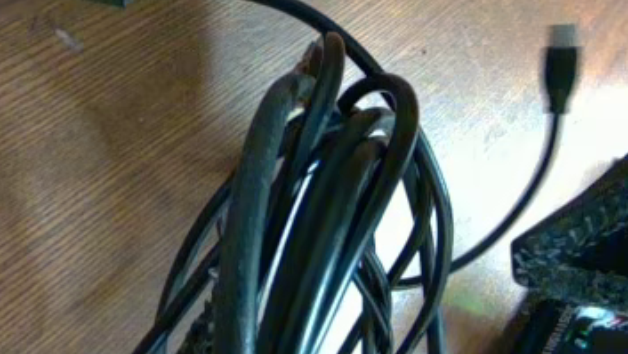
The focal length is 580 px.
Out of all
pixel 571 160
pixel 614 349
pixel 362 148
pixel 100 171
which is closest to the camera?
pixel 362 148

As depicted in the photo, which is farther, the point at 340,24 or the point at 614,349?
the point at 614,349

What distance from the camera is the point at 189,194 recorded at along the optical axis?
22.0cm

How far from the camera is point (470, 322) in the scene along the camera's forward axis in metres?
0.36

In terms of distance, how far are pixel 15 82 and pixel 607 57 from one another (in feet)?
1.53

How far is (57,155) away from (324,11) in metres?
0.14

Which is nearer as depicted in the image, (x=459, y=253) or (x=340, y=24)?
(x=340, y=24)

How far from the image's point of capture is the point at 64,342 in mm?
190

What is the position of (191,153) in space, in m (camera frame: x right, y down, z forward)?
(-0.047, -0.009, 0.219)

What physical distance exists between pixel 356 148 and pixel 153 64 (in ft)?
0.45

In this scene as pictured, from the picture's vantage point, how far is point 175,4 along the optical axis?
209 mm

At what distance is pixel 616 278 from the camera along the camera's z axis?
0.21 m

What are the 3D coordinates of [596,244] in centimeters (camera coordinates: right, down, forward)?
(9.4, 2.2, 20.4)

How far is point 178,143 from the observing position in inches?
8.44

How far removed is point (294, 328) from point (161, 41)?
0.16 metres

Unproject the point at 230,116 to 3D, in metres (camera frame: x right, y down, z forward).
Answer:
(-0.034, -0.024, 0.230)

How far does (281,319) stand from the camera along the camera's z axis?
7.2cm

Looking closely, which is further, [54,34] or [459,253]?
[459,253]

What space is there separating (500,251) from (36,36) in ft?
1.02

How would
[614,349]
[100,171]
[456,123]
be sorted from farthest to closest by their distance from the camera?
1. [614,349]
2. [456,123]
3. [100,171]

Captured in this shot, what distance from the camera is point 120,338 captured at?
204mm

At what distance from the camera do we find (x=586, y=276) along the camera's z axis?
203mm

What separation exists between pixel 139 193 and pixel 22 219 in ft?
0.14
